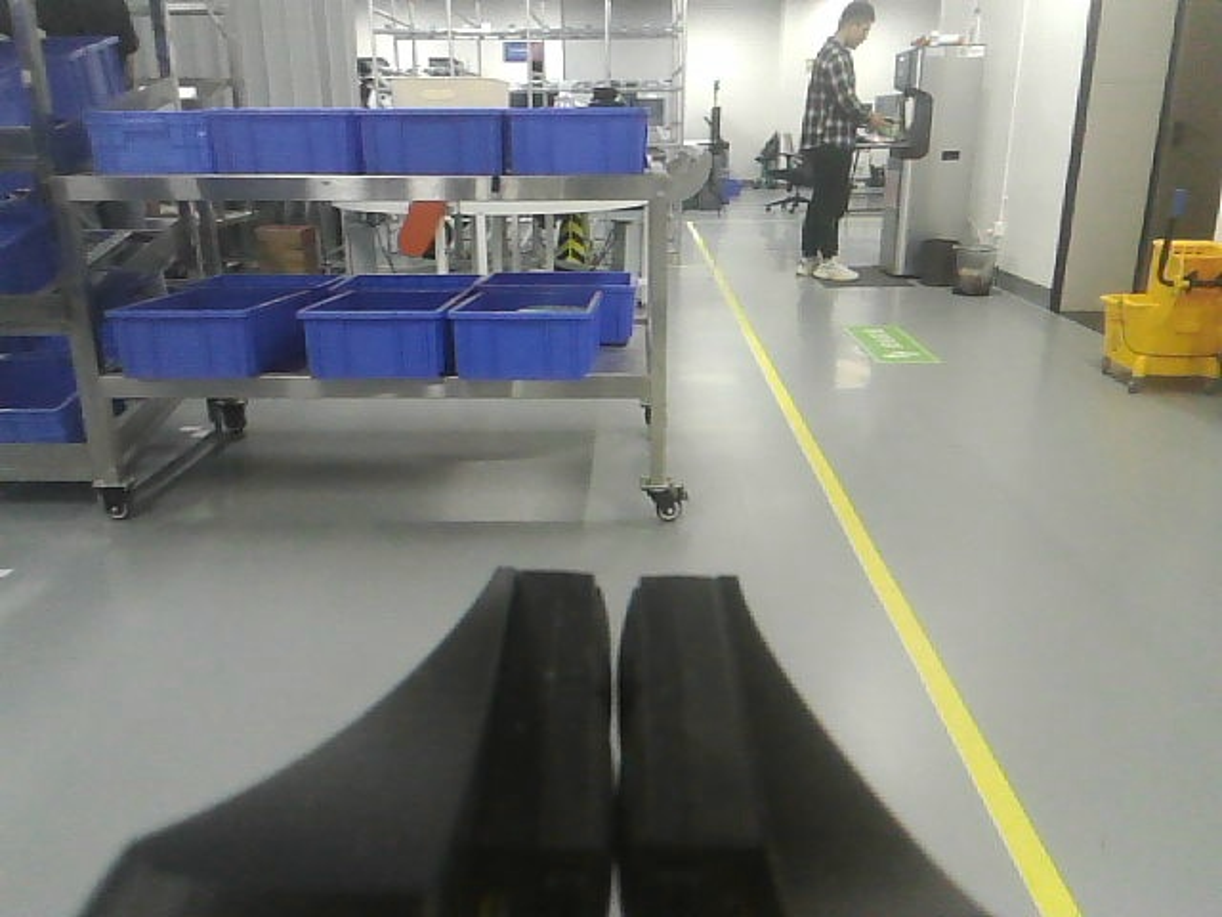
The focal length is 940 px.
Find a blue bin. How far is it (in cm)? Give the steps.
Position in the image: (554, 142)
Edge pixels: (508, 142), (645, 139)
Size in pixels = √((645 − 508)² + (142 − 139)²) = 137 px
Physical size ≈ 32.7 cm
Depth = focal length × physical size / size in pixels = 940 × 32.7 / 137 = 224.4 cm
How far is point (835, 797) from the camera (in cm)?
7.5
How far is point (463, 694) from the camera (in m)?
0.082
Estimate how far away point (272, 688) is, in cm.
181.8
